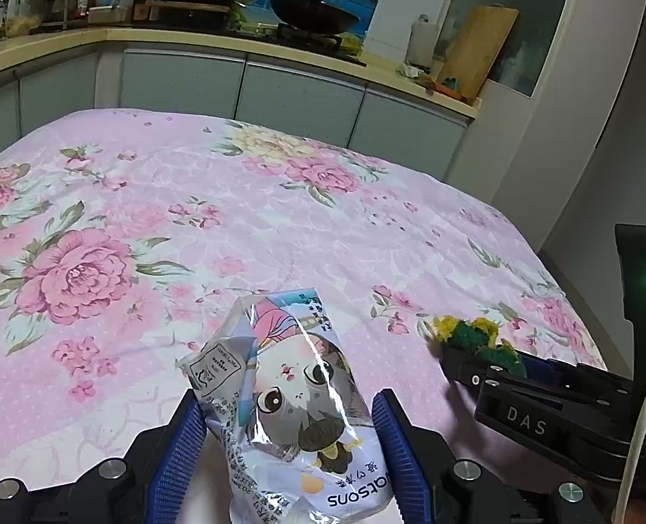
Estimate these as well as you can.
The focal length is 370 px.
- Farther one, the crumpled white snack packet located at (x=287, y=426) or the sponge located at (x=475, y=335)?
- the sponge
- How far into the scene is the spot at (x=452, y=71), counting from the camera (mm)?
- 1187 mm
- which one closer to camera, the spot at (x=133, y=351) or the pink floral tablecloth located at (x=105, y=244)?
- the spot at (x=133, y=351)
